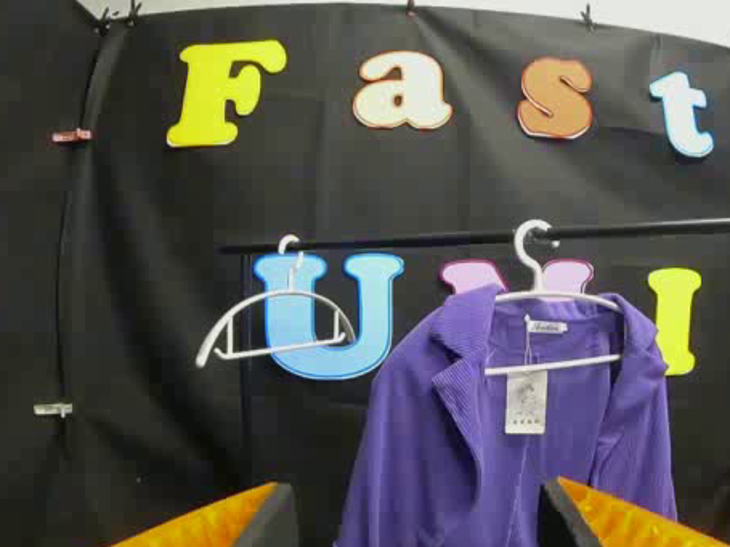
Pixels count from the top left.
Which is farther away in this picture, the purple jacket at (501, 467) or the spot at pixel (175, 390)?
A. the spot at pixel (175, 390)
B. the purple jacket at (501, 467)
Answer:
A
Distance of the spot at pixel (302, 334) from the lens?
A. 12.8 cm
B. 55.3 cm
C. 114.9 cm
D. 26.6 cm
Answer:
C
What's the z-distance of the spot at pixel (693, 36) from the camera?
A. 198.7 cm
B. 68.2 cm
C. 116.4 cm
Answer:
C
